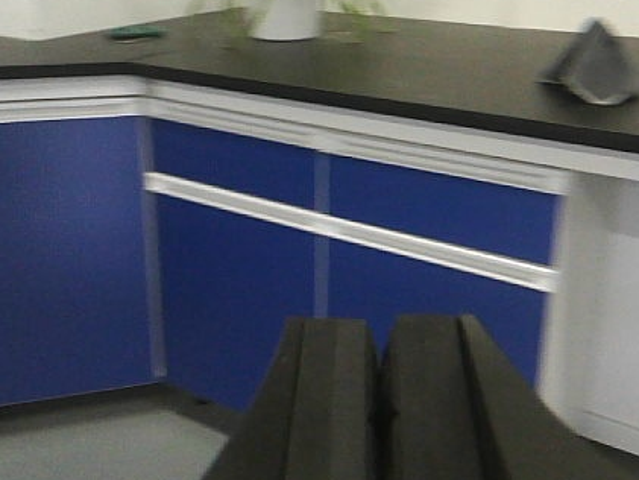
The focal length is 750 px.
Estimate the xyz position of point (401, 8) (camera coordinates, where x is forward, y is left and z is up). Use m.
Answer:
(1.823, -0.203, 0.577)

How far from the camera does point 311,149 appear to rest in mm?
1218

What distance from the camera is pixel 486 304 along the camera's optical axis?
1.14 m

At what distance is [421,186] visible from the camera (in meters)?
1.13

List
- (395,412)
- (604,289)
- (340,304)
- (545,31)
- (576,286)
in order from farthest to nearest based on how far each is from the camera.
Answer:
(545,31) > (604,289) > (340,304) > (576,286) > (395,412)

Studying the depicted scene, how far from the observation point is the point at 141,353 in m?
1.62

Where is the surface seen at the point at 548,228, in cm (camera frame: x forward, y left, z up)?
(104.0, -32.2, 1.5)

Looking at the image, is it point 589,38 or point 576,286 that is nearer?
point 589,38

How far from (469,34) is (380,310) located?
694mm

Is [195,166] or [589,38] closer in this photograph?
[589,38]

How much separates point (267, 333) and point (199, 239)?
0.714 feet

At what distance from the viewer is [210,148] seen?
1.34 meters

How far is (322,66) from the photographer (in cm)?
129.9

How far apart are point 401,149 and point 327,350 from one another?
1.04 meters

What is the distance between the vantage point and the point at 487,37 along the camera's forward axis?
1.55 m

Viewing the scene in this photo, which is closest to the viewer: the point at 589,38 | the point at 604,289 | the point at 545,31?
the point at 589,38

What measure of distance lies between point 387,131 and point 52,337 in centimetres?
84.2

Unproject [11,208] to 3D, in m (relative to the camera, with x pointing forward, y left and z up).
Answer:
(1.424, 0.558, 0.060)

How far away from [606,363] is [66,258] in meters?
1.06

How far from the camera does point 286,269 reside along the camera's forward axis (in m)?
1.34

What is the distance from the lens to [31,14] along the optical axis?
1485 millimetres

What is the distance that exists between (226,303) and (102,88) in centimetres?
45.4
